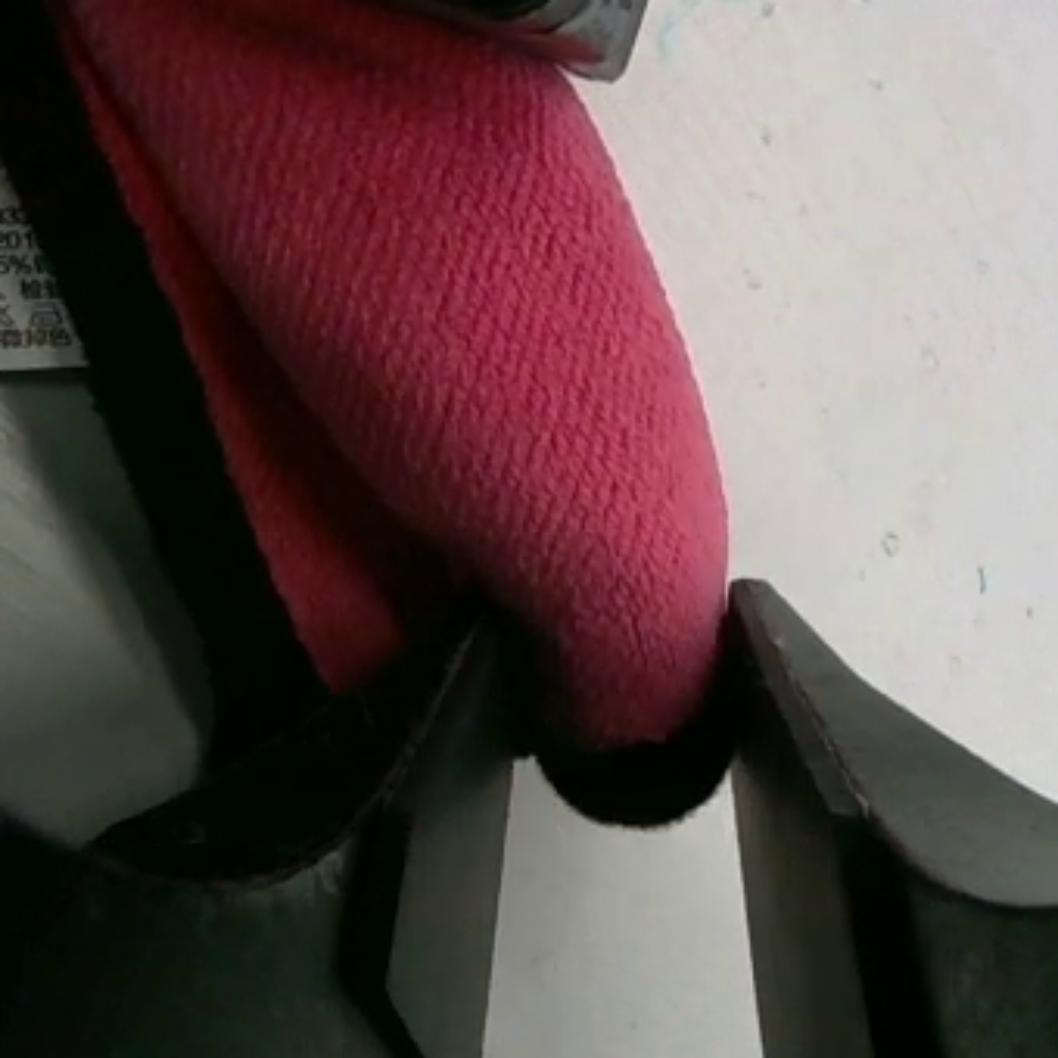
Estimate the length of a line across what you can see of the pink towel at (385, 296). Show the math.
Real span ≈ 4.8 cm
Edge pixels: (200, 370), (622, 203)
Apparent span = √((622 - 200)² + (370 - 203)²) = 454 px
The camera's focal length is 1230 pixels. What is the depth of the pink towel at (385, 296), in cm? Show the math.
Distance = focal length × real span / apparent span = 1230 × 4.8 / 454 = 13.0 cm
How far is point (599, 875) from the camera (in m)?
0.178
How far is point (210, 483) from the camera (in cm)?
13.6
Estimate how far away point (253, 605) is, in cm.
14.0
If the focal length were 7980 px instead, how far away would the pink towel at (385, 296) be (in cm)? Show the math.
Distance = focal length × real span / apparent span = 7980 × 4.8 / 454 = 84.4 cm
